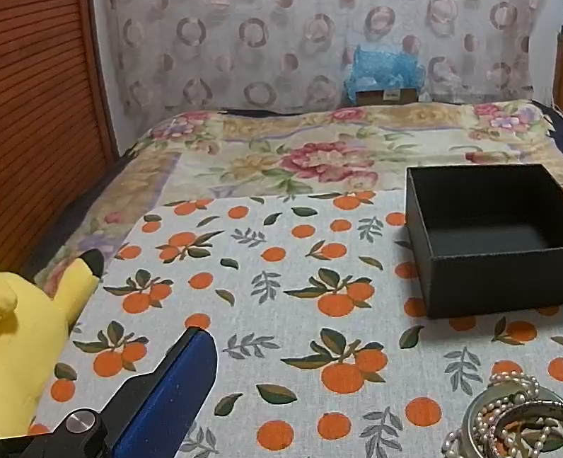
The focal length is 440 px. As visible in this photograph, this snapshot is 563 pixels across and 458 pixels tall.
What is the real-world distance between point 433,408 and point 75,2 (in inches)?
51.14

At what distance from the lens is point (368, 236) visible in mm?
380

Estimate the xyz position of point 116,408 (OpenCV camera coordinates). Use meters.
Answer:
(-0.037, 0.037, 0.083)

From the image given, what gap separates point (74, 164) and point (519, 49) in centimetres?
206.9

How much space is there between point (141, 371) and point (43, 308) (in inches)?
14.75

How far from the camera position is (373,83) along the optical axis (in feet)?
6.487

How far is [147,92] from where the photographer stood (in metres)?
2.169

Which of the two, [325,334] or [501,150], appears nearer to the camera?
[325,334]

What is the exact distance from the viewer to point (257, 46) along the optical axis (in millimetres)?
2024

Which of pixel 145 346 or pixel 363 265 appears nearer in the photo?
pixel 145 346

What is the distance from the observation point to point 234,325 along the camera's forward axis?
1.026 ft

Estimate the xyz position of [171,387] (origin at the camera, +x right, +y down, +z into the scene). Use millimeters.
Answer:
(-27, 36, 94)

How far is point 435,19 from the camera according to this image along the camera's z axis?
74.11 inches

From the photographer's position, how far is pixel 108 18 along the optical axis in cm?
196.5

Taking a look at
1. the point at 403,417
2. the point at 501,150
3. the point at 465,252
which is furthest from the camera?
the point at 501,150

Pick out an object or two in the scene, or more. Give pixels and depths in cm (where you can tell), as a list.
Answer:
- bangles (527, 439)
- floral bed cover (336, 149): 126.8 cm

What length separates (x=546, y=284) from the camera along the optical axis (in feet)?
0.851

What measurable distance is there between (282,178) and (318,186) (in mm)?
116
